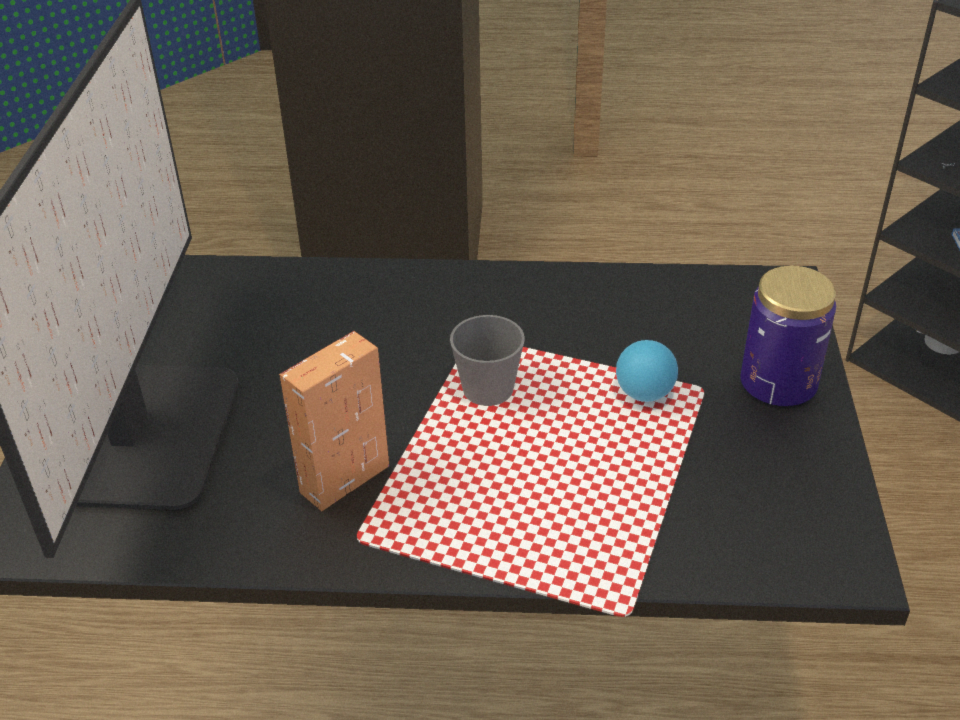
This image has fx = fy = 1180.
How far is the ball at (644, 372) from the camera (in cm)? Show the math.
True span ≈ 6.8 cm
Opposite edges: (625, 392), (668, 349)
Span in the image = √((668 − 625)² + (392 − 349)²) = 61 px
Distance = focal length × true span ÷ span in the image = 1180 × 6.8 ÷ 61 = 131.5 cm
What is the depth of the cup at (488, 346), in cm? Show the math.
True span ≈ 10.2 cm
Opposite edges: (481, 315), (502, 401)
Span in the image = √((502 − 481)² + (401 − 315)²) = 89 px
Distance = focal length × true span ÷ span in the image = 1180 × 10.2 ÷ 89 = 135.2 cm
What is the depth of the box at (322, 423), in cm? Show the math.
True span ≈ 10.1 cm
Opposite edges: (289, 429), (383, 413)
Span in the image = √((383 − 289)² + (429 − 413)²) = 95 px
Distance = focal length × true span ÷ span in the image = 1180 × 10.1 ÷ 95 = 125.5 cm
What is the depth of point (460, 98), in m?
2.41
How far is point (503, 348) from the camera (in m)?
1.36
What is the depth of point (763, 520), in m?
1.21
